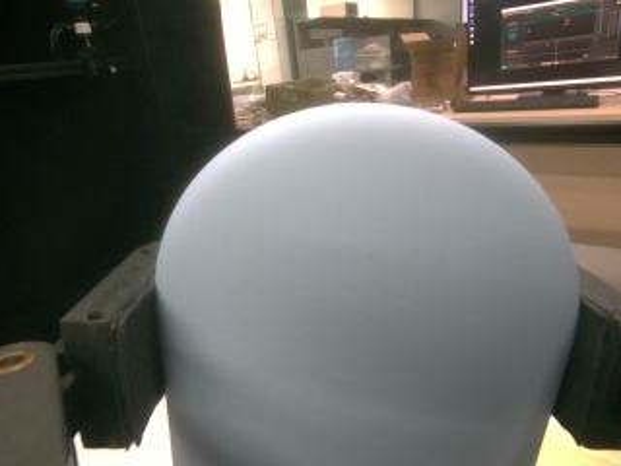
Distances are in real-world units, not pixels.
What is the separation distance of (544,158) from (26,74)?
156.8 centimetres

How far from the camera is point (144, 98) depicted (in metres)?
1.333

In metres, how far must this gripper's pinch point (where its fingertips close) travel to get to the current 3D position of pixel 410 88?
1.822

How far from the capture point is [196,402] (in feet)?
0.247

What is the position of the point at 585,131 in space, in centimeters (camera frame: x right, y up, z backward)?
(56.7, 21.1, -87.8)

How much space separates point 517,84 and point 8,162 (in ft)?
5.719

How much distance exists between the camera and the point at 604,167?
4.299 feet

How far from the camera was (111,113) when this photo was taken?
1.308 m

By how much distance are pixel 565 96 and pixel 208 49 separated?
1.248 meters

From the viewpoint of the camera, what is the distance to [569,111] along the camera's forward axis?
131.1 centimetres

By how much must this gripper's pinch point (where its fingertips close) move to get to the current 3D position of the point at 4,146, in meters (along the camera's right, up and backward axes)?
(-0.832, 0.240, -1.001)

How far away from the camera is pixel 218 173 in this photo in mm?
76

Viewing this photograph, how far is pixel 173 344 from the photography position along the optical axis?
0.251 feet

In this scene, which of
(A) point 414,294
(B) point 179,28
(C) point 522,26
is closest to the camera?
(A) point 414,294

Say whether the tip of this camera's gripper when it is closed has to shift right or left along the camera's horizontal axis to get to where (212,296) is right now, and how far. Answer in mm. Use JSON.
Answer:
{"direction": "left", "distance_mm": 23}

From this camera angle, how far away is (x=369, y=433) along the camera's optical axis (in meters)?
0.067

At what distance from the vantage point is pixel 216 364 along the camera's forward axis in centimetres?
7.1

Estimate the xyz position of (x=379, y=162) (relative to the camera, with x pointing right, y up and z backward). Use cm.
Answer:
(1.1, 1.2, -7.0)

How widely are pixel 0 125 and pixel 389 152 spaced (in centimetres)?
135.3

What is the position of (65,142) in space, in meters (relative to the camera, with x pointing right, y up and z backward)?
(-0.727, 0.267, -1.228)

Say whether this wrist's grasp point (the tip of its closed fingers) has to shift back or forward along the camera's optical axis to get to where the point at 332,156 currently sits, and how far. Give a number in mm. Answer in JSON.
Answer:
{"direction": "back", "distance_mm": 42}

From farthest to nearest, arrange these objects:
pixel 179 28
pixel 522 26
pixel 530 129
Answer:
1. pixel 522 26
2. pixel 179 28
3. pixel 530 129

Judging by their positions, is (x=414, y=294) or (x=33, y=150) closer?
(x=414, y=294)

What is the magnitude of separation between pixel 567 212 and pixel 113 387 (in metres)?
1.628

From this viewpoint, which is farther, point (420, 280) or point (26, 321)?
point (26, 321)

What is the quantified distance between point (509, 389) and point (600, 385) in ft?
0.054

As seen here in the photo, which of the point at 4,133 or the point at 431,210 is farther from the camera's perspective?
the point at 4,133
